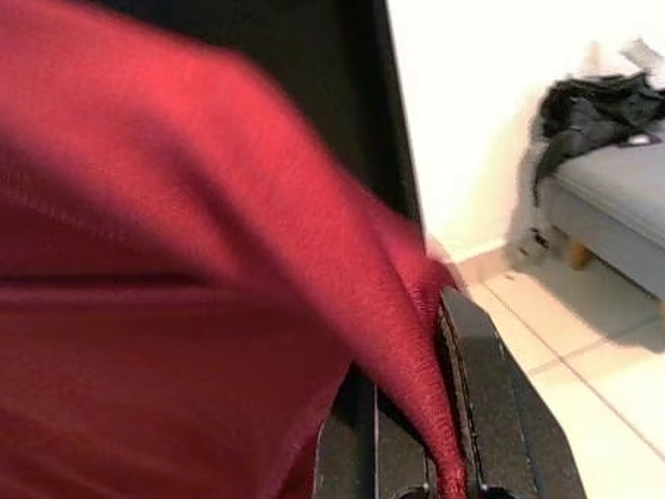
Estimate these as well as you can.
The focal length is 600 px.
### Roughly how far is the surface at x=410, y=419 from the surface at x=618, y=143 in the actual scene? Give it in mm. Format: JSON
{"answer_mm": 1280}

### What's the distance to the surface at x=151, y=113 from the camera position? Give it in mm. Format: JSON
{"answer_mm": 90}

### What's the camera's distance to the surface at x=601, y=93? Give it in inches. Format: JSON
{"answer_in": 47.1}

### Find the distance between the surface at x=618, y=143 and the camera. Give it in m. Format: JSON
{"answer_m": 1.187}

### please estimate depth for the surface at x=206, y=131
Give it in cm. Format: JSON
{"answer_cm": 8.9}

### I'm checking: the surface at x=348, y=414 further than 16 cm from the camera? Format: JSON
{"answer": false}

